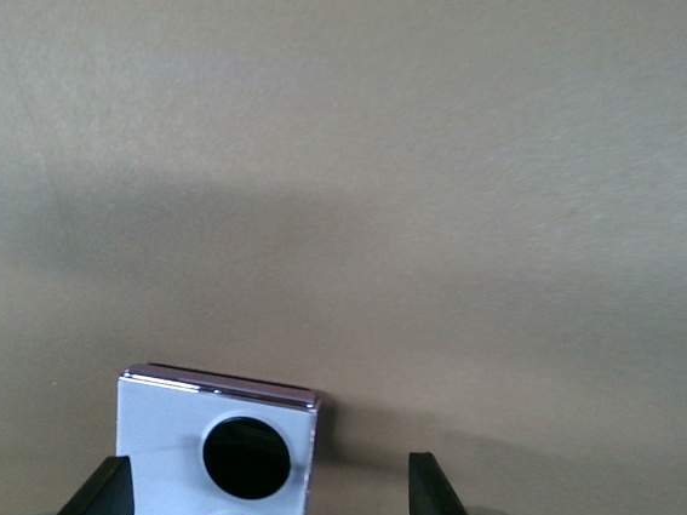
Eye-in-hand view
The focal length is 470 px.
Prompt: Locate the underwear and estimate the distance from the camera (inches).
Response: not found

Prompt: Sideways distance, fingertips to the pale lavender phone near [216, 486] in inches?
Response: left: 0.8

